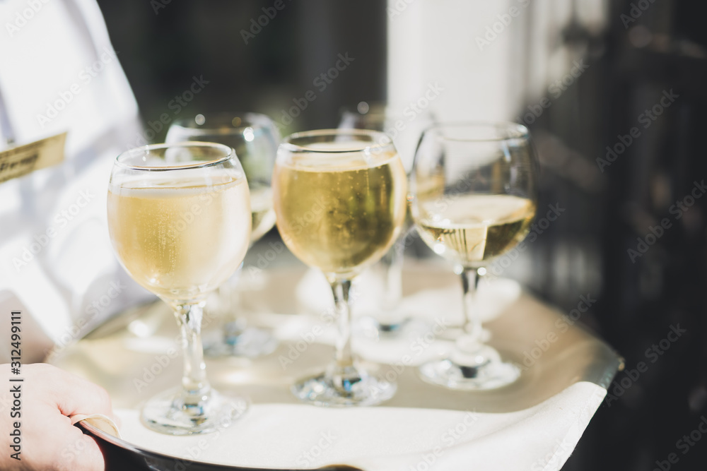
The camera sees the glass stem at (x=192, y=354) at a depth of 599 mm.
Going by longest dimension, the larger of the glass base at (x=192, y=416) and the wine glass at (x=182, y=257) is the wine glass.
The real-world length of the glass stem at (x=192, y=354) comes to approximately 59 mm.
